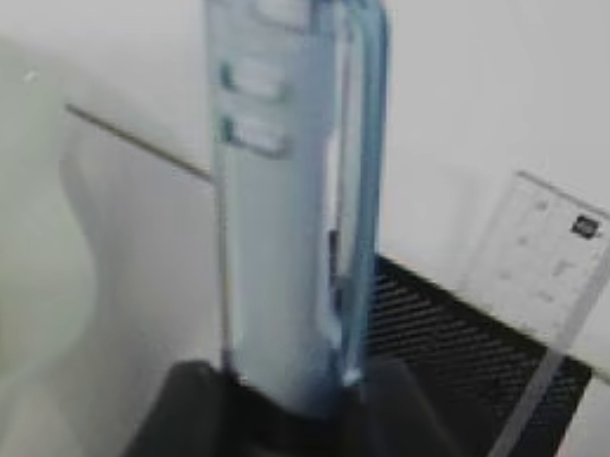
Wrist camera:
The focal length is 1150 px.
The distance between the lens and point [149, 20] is 446 mm.
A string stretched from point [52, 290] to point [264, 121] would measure 259 mm.
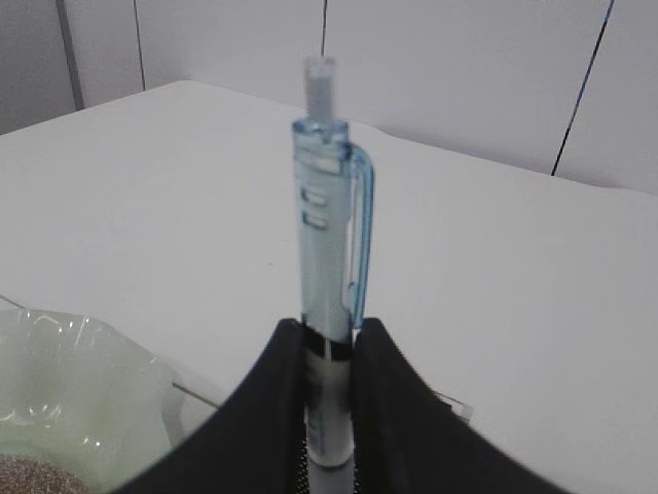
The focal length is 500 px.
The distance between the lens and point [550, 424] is 360 mm.
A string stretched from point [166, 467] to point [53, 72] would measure 1187 mm.
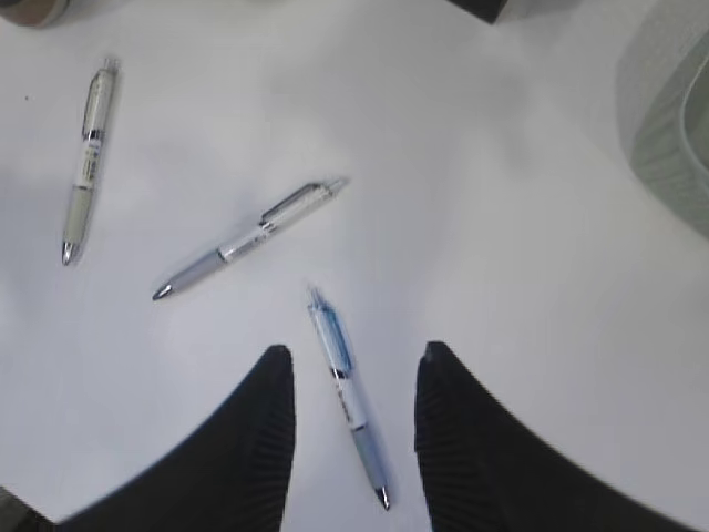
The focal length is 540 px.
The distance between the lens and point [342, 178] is 365 mm.
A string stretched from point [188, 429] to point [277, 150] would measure 196 mm.
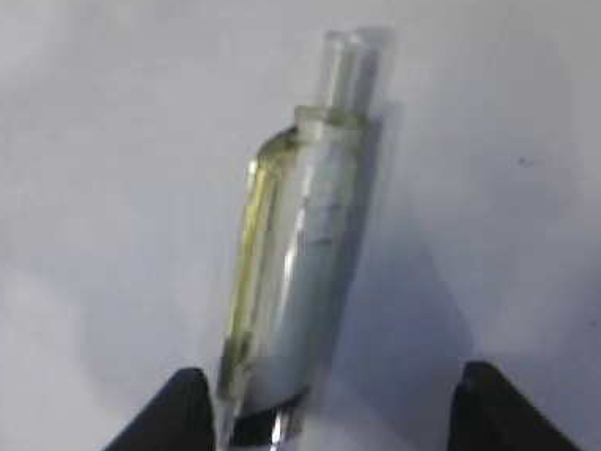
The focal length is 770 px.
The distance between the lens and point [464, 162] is 114 mm.
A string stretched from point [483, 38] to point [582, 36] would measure 14 mm.
